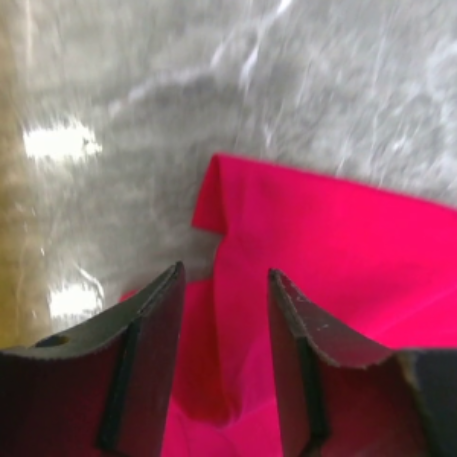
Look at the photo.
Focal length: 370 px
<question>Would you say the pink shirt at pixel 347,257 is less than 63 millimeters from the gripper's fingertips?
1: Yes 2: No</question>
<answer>2</answer>
